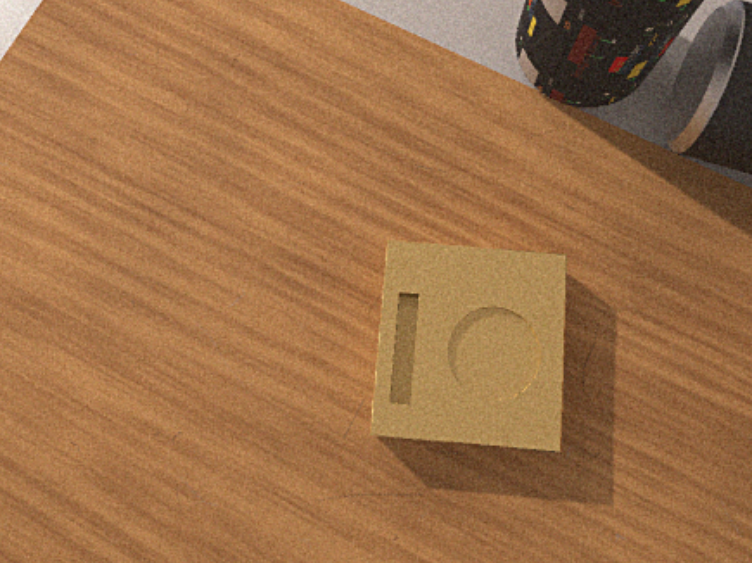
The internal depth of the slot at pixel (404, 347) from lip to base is 1 cm.
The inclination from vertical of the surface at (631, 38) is 0°.
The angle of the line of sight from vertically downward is 10°.
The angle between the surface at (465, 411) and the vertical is 90°.
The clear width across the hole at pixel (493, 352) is 4 cm.
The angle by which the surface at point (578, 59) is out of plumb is 0°.
